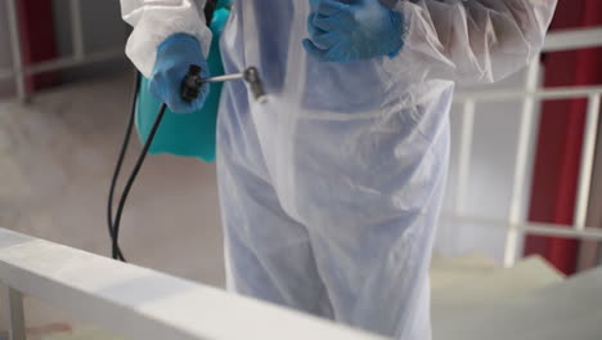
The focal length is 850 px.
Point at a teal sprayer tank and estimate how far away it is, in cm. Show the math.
Pixel: (189, 124)
Edges: (166, 152), (228, 10)
Size in pixels = sqrt((228 - 166)**2 + (152 - 10)**2) = 155 px
Real size ~ 34.1 cm
Distance = focal length * real size / size in pixels = 850 * 34.1 / 155 = 187.0 cm
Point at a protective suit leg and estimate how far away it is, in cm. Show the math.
Pixel: (261, 228)
Edges: (225, 89), (295, 308)
Size in pixels = sqrt((295 - 225)**2 + (308 - 89)**2) = 230 px
Real size ~ 49.1 cm
Distance = focal length * real size / size in pixels = 850 * 49.1 / 230 = 181.5 cm
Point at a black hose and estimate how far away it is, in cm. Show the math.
Pixel: (133, 175)
Edges: (112, 256), (139, 75)
Size in pixels = sqrt((139 - 112)**2 + (256 - 75)**2) = 183 px
Real size ~ 41.2 cm
Distance = focal length * real size / size in pixels = 850 * 41.2 / 183 = 191.4 cm
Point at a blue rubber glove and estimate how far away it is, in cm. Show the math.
Pixel: (178, 71)
Edges: (175, 112), (179, 34)
Size in pixels = sqrt((179 - 175)**2 + (112 - 34)**2) = 78 px
Real size ~ 15.3 cm
Distance = focal length * real size / size in pixels = 850 * 15.3 / 78 = 166.7 cm
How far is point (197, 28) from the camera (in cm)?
169.3
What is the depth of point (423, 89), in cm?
167.1
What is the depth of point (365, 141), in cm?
165.2
